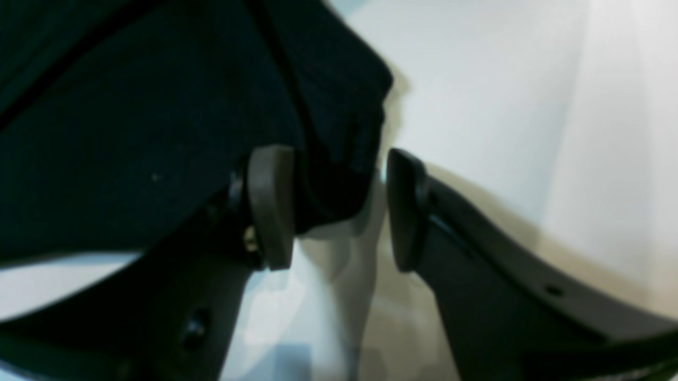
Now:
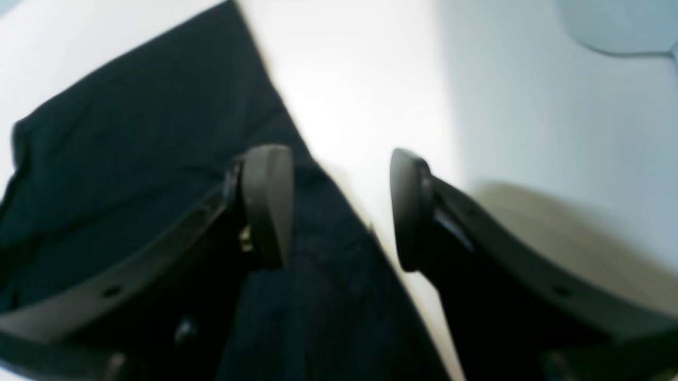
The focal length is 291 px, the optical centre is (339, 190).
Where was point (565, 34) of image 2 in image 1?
out of view
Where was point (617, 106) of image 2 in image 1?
out of view
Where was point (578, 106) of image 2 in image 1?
out of view
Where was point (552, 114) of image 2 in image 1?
out of view
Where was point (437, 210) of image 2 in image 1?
on the gripper
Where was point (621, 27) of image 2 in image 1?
out of view
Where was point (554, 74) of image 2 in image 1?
out of view
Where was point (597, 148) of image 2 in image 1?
out of view
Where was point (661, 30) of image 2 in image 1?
out of view
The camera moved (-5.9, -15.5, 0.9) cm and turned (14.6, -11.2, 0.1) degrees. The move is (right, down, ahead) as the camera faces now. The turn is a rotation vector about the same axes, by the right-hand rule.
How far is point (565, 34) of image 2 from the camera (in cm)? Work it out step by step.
In image 1: out of view, so can't triangulate
Depth by eye ≈ 17.0 cm
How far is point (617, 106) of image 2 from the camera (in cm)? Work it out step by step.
In image 1: out of view, so can't triangulate
Depth by eye ≈ 15.5 cm
